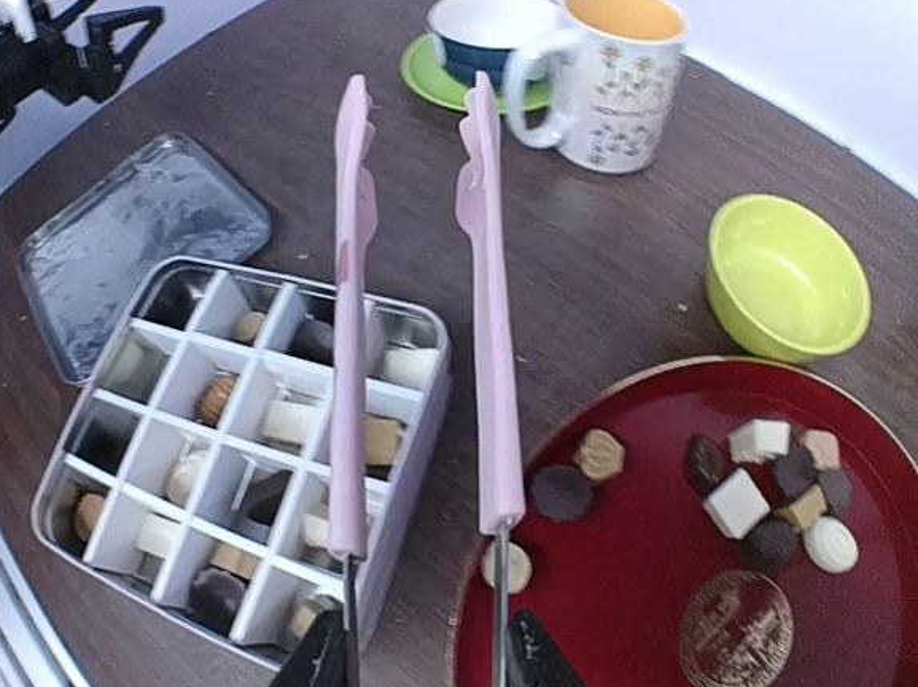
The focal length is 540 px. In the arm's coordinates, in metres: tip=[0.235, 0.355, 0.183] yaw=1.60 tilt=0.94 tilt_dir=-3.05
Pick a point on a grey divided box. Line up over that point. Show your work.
Grey divided box: at (93, 460)
Spot straight below the gripper: (453, 631)
Gap right in the image: about -0.196 m
Gap up in the image: about 0.077 m
Image right, in the arm's axes = (cos(yaw), sin(yaw)) = (cos(1.60), sin(1.60)) = (-0.029, 1.000)
Image up, in the arm's axes = (-sin(yaw), cos(yaw)) = (-1.000, -0.029)
Move = gap right * image right + gap up * image up = -0.196 * (-0.029, 1.000) + 0.077 * (-1.000, -0.029) = (-0.071, -0.198) m
Goal = tip + move = (0.235, 0.355) + (-0.071, -0.198) = (0.164, 0.157) m
Distance to move = sqrt((-0.071)^2 + (-0.198)^2) = 0.210 m
Lined up to begin with (within 0.02 m)? 0.210 >= 0.02, so no
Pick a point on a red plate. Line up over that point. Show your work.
Red plate: at (619, 571)
Spot straight below the gripper: (453, 631)
Gap right in the image: about 0.085 m
Gap up in the image: about 0.024 m
Image right, in the arm's axes = (cos(yaw), sin(yaw)) = (cos(1.60), sin(1.60)) = (-0.029, 1.000)
Image up, in the arm's axes = (-sin(yaw), cos(yaw)) = (-1.000, -0.029)
Move = gap right * image right + gap up * image up = 0.085 * (-0.029, 1.000) + 0.024 * (-1.000, -0.029) = (-0.026, 0.084) m
Goal = tip + move = (0.235, 0.355) + (-0.026, 0.084) = (0.209, 0.439) m
Distance to move = sqrt((-0.026)^2 + 0.084^2) = 0.088 m
Lined up to begin with (within 0.02 m)? 0.088 >= 0.02, so no
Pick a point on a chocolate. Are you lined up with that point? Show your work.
Chocolate: at (562, 498)
Spot straight below the gripper: (453, 631)
Gap right in the image: about 0.054 m
Gap up in the image: about 0.060 m
Image right, in the arm's axes = (cos(yaw), sin(yaw)) = (cos(1.60), sin(1.60)) = (-0.029, 1.000)
Image up, in the arm's axes = (-sin(yaw), cos(yaw)) = (-1.000, -0.029)
Move = gap right * image right + gap up * image up = 0.054 * (-0.029, 1.000) + 0.060 * (-1.000, -0.029) = (-0.062, 0.052) m
Goal = tip + move = (0.235, 0.355) + (-0.062, 0.052) = (0.173, 0.407) m
Distance to move = sqrt((-0.062)^2 + 0.052^2) = 0.081 m
Lined up (within 0.02 m)? 0.081 >= 0.02, so no
